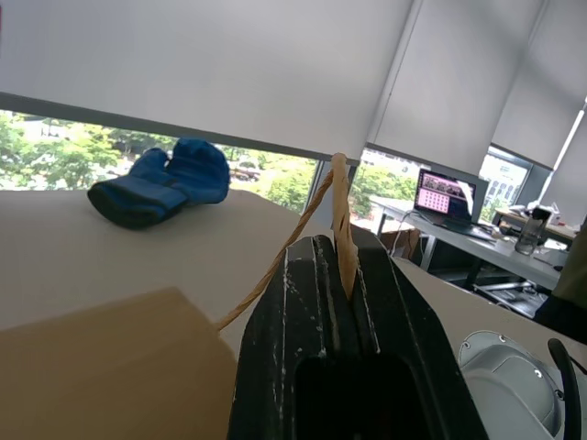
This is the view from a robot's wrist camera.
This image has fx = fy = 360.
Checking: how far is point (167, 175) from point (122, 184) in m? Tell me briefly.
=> Around 0.104 m, point to point.
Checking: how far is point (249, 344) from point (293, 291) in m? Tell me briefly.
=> Around 0.012 m, point to point.
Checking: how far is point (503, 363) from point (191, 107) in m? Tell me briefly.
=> Around 0.851 m, point to point.
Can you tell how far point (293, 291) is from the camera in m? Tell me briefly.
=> About 0.066 m.
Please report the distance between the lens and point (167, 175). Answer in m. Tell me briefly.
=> The camera is 0.619 m from point (167, 175).
